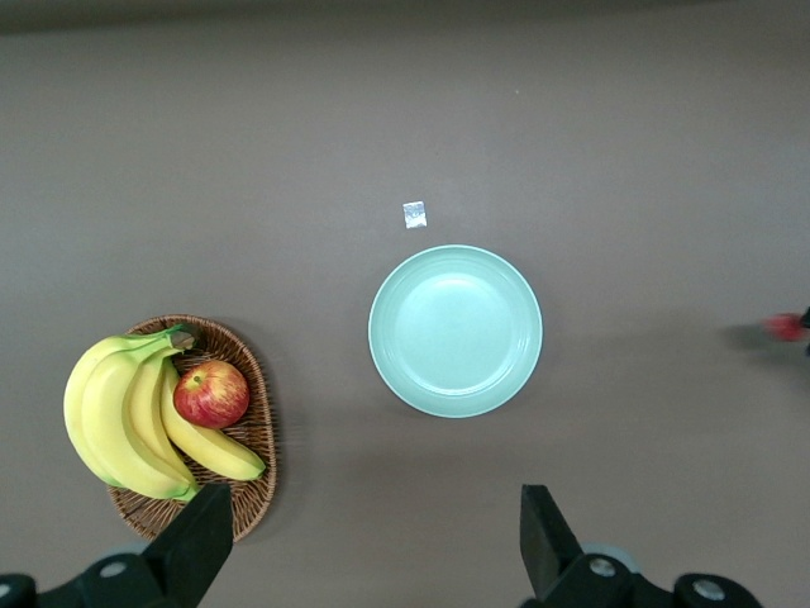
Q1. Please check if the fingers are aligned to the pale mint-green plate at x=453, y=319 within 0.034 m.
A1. No.

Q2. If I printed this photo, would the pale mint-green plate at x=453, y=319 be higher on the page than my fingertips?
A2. Yes.

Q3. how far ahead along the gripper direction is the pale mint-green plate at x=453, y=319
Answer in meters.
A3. 0.415 m.

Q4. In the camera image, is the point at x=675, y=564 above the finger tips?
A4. No.

